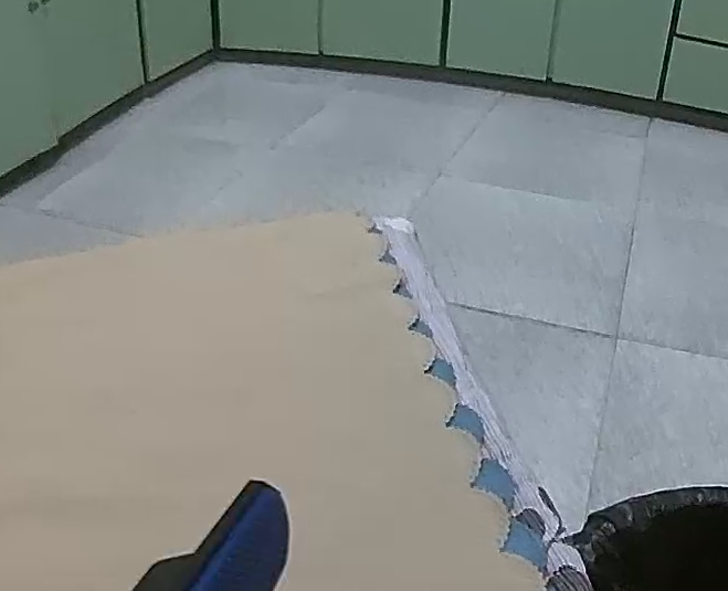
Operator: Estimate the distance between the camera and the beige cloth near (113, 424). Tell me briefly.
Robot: 13.0 in from the camera.
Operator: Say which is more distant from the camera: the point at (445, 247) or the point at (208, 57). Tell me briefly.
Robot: The point at (208, 57) is more distant.
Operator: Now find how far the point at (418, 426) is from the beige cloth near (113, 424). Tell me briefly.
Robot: Somewhere around 6.2 in.
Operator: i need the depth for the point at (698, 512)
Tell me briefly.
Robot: Close to 19.5 in.
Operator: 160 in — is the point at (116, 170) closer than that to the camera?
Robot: yes
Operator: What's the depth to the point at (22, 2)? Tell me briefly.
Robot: Its depth is about 59.3 in.
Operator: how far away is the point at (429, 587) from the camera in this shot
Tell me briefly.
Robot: Roughly 9.8 in from the viewpoint.
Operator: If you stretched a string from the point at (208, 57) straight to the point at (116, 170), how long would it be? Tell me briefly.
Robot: Best guess: 34.7 in.
